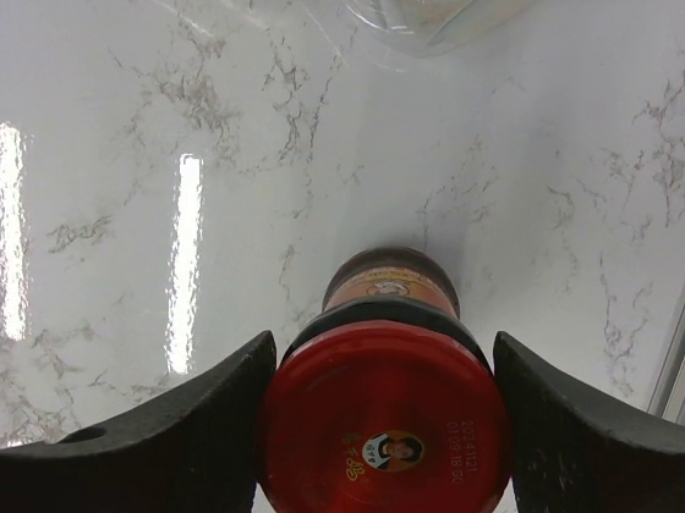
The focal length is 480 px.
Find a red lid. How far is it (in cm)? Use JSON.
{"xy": [384, 465], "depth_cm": 11.5}
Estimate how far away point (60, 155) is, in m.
0.239
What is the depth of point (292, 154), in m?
0.235
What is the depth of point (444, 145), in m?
0.231
